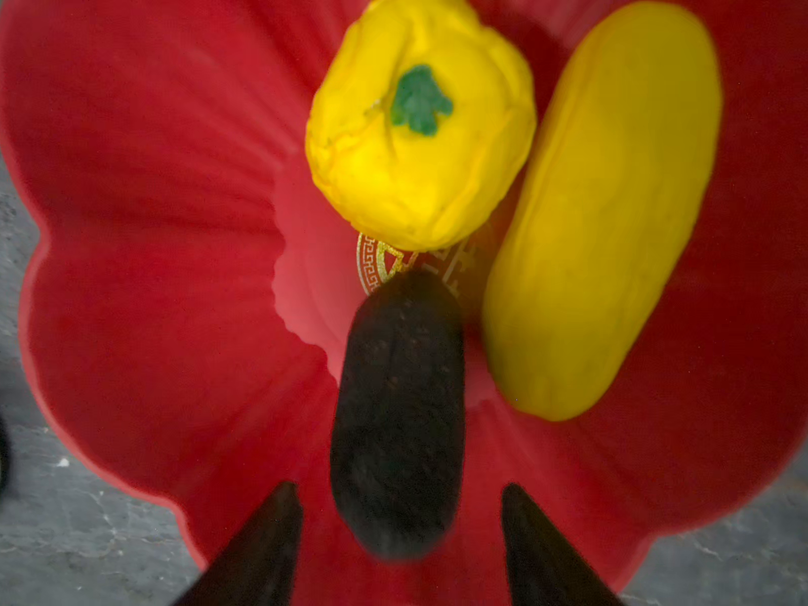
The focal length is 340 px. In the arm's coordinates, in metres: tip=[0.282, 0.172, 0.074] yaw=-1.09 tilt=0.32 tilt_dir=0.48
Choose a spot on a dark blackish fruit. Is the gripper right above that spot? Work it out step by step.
Dark blackish fruit: pixel (399, 425)
Spot straight below the gripper: (405, 399)
Error right in the image ≈ -0.002 m
Error up in the image ≈ 0.022 m, after correcting for the viewing angle (in raw pixels, the point is below the landing spot)
Image right, in the arm's axes = (cos(yaw), sin(yaw)) = (cos(-1.09), sin(-1.09)) = (0.462, -0.887)
Image up, in the arm's axes = (-sin(yaw), cos(yaw)) = (0.887, 0.462)
Move = error right × image right + error up × image up = -0.002 × (0.462, -0.887) + 0.022 × (0.887, 0.462) = (0.019, 0.012) m
New position = tip + move = (0.282, 0.172) + (0.019, 0.012) = (0.301, 0.184) m
Distance to move = √(0.019² + 0.012²) = 0.022 m
Lined up (within 0.02 m)? 0.022 ≥ 0.02, so no
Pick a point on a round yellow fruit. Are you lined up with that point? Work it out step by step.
Round yellow fruit: pixel (422, 115)
Spot straight below the gripper: (405, 399)
Error right in the image ≈ 0.004 m
Error up in the image ≈ 0.092 m
Image right, in the arm's axes = (cos(yaw), sin(yaw)) = (cos(-1.09), sin(-1.09)) = (0.462, -0.887)
Image up, in the arm's axes = (-sin(yaw), cos(yaw)) = (0.887, 0.462)
Move = error right × image right + error up × image up = 0.004 × (0.462, -0.887) + 0.092 × (0.887, 0.462) = (0.083, 0.039) m
New position = tip + move = (0.282, 0.172) + (0.083, 0.039) = (0.365, 0.211) m
Distance to move = √(0.083² + 0.039²) = 0.092 m
Lined up (within 0.02 m)? 0.092 ≥ 0.02, so no
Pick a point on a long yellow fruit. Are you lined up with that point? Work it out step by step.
Long yellow fruit: pixel (621, 159)
Spot straight below the gripper: (405, 399)
Error right in the image ≈ 0.058 m
Error up in the image ≈ 0.085 m
Image right, in the arm's axes = (cos(yaw), sin(yaw)) = (cos(-1.09), sin(-1.09)) = (0.462, -0.887)
Image up, in the arm's axes = (-sin(yaw), cos(yaw)) = (0.887, 0.462)
Move = error right × image right + error up × image up = 0.058 × (0.462, -0.887) + 0.085 × (0.887, 0.462) = (0.102, -0.012) m
New position = tip + move = (0.282, 0.172) + (0.102, -0.012) = (0.384, 0.160) m
Distance to move = √(0.102² + (-0.012)²) = 0.103 m
Lined up (within 0.02 m)? 0.103 ≥ 0.02, so no
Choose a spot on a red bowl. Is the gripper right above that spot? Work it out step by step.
Red bowl: pixel (193, 289)
Spot straight below the gripper: (405, 399)
Error right in the image ≈ -0.080 m
Error up in the image ≈ 0.048 m
Image right, in the arm's axes = (cos(yaw), sin(yaw)) = (cos(-1.09), sin(-1.09)) = (0.462, -0.887)
Image up, in the arm's axes = (-sin(yaw), cos(yaw)) = (0.887, 0.462)
Move = error right × image right + error up × image up = -0.080 × (0.462, -0.887) + 0.048 × (0.887, 0.462) = (0.006, 0.093) m
New position = tip + move = (0.282, 0.172) + (0.006, 0.093) = (0.288, 0.265) m
Distance to move = √(0.006² + 0.093²) = 0.093 m
Lined up (within 0.02 m)? 0.093 ≥ 0.02, so no
